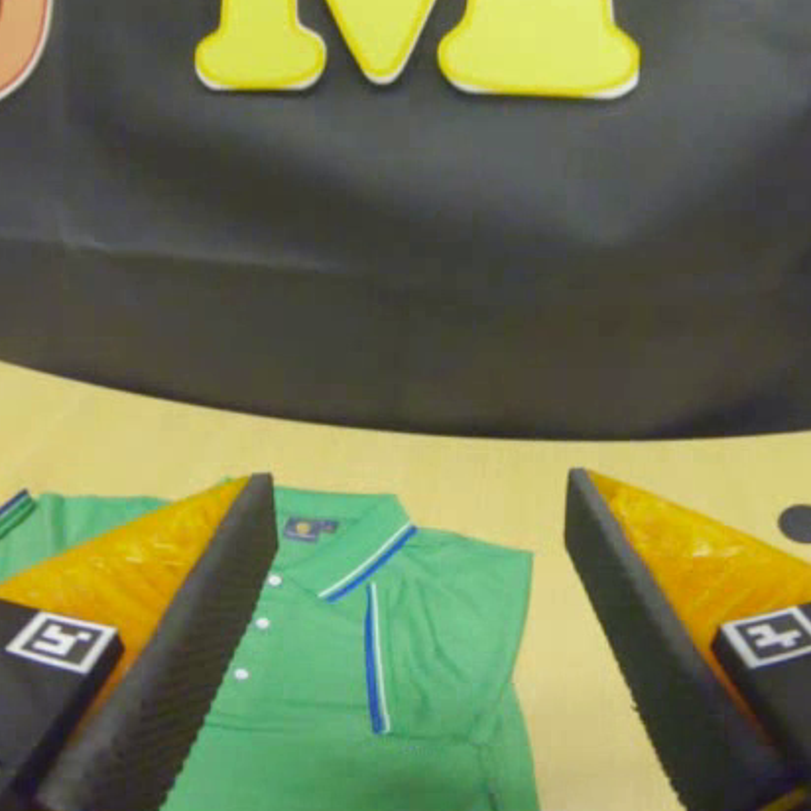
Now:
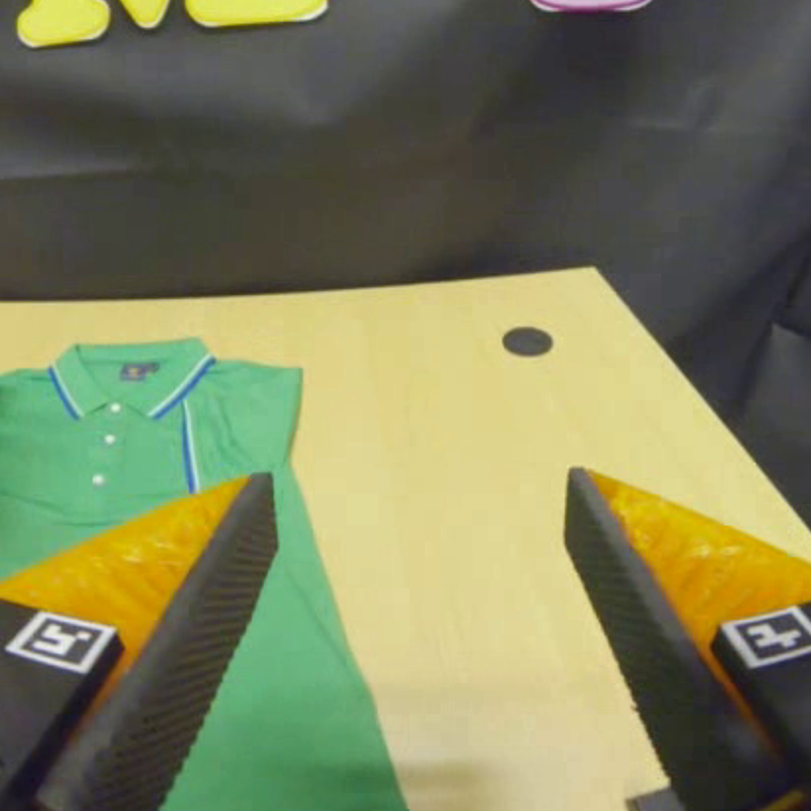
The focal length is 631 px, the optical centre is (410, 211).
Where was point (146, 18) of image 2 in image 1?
[379, 68]
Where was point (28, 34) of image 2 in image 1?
[210, 70]
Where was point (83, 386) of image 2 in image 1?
hidden
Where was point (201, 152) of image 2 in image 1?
[438, 258]
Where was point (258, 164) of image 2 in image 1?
[514, 282]
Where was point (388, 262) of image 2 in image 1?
[649, 415]
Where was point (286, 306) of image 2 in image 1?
[512, 458]
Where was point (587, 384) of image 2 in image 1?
out of view
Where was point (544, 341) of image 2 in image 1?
out of view
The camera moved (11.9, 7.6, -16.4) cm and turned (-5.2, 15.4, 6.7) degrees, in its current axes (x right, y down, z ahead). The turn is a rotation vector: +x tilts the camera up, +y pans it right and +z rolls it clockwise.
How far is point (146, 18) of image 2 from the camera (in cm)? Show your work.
Match in image 1: (379, 68)
Lens distortion: too large to triangulate
Estimated depth ≈ 59.9 cm
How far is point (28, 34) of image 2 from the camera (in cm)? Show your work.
Match in image 1: (210, 70)
Lens distortion: too large to triangulate
Estimated depth ≈ 58.1 cm
